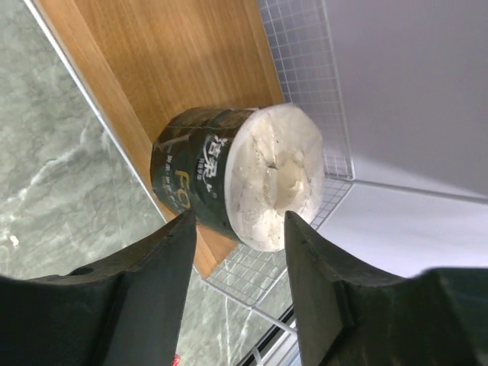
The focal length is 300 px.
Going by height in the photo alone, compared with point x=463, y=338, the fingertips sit higher.
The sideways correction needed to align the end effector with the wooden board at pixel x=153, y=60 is 71 mm left.
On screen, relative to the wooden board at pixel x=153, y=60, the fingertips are lower.
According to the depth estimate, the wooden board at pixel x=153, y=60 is 232 mm from the camera.
